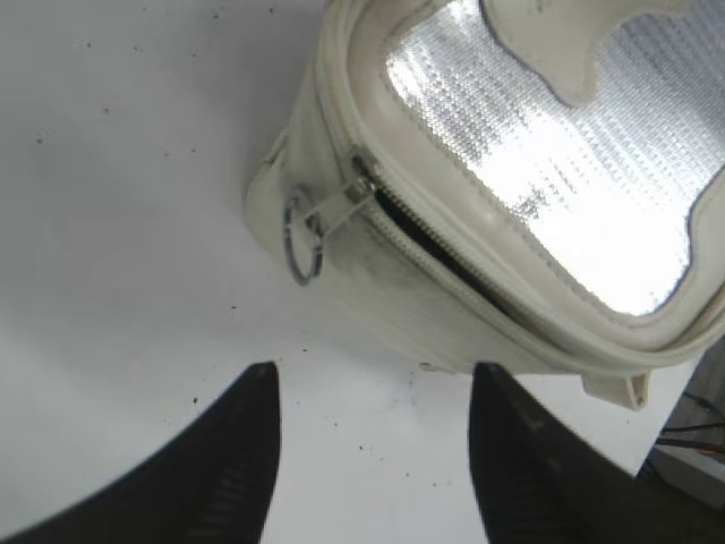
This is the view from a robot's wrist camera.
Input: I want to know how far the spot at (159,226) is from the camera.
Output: 256 millimetres
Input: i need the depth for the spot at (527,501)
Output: 84 millimetres
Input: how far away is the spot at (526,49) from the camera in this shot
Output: 163 millimetres
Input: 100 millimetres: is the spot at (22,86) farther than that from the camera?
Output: yes
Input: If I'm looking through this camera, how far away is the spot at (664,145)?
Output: 176 millimetres
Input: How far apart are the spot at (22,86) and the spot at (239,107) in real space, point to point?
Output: 94 millimetres
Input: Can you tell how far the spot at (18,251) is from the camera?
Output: 236 millimetres
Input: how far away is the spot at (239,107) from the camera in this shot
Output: 278 millimetres
